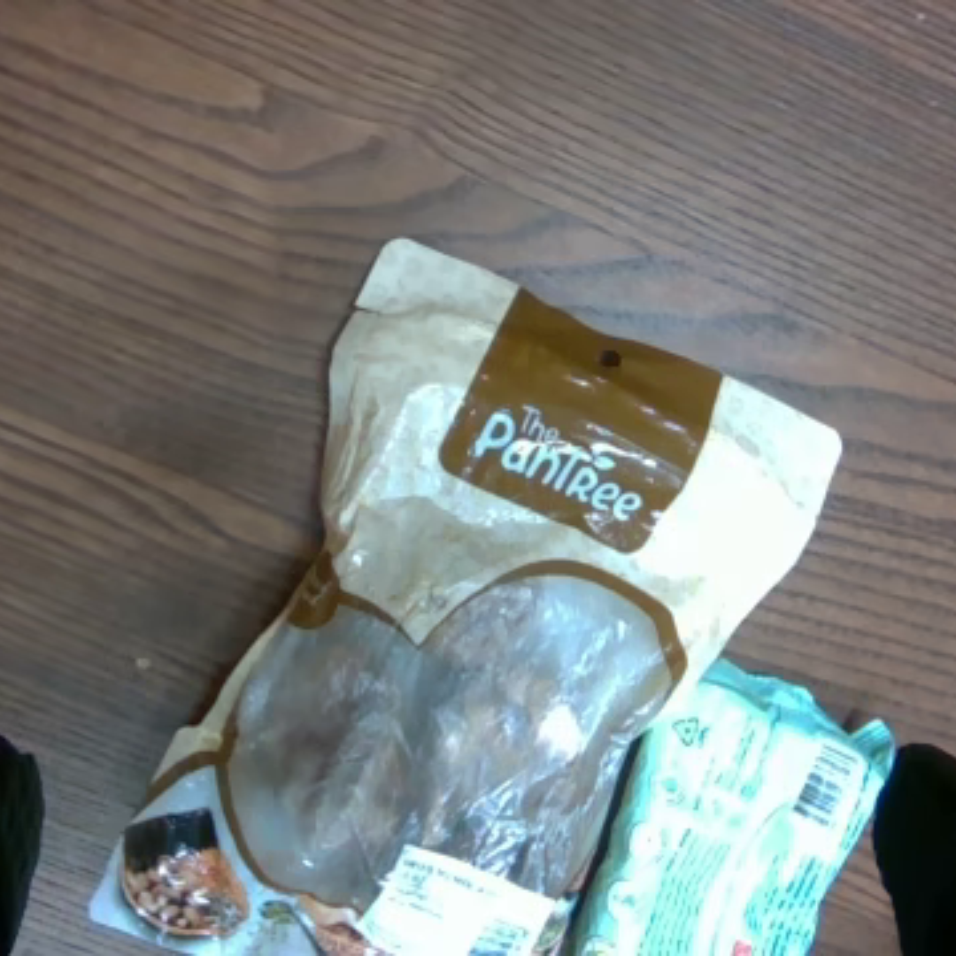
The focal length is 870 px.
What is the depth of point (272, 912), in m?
0.253
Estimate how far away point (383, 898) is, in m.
0.245
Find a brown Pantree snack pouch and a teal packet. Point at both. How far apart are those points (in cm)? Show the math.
Brown Pantree snack pouch: at (569, 495), depth ≈ 25.2 cm
Teal packet: at (752, 784), depth ≈ 26.9 cm
Offset across the image ≈ 10.9 cm
Depth offset = 26.9 - 25.2 = 1.7 cm
Total distance = √(offset across the image² + depth offset²) = √(10.9² + 1.7²) = 11.0 cm
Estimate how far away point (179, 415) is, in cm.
27.0
